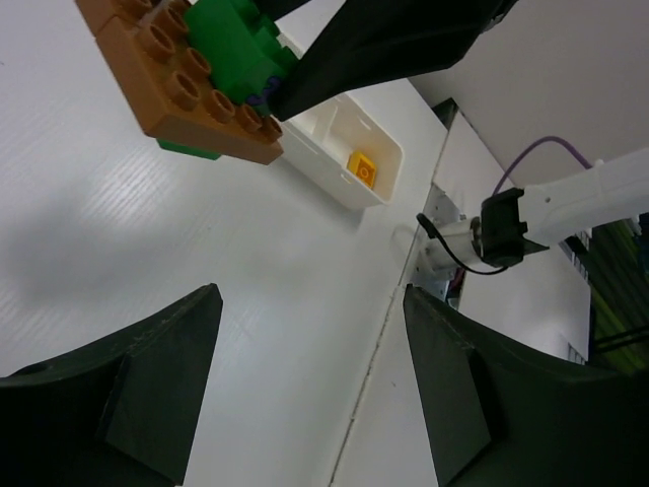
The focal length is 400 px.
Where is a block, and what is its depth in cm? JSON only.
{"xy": [160, 73], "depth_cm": 10.5}
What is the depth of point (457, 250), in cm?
55.0
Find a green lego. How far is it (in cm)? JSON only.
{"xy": [230, 32], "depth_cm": 12.5}
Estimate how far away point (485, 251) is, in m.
0.51
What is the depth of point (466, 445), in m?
0.08
